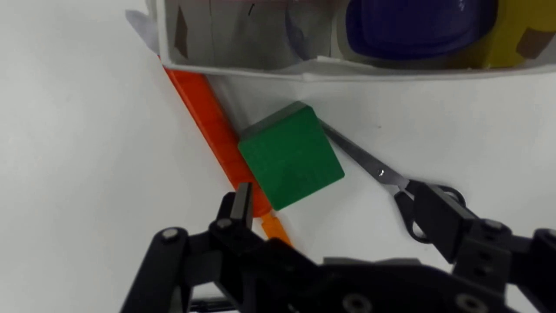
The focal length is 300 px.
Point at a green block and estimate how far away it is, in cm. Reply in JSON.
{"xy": [284, 147], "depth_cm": 17.7}
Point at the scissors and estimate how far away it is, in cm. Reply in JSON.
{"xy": [402, 187], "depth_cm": 23.6}
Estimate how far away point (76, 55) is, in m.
0.206
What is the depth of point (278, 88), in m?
0.217
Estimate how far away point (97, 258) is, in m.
0.246
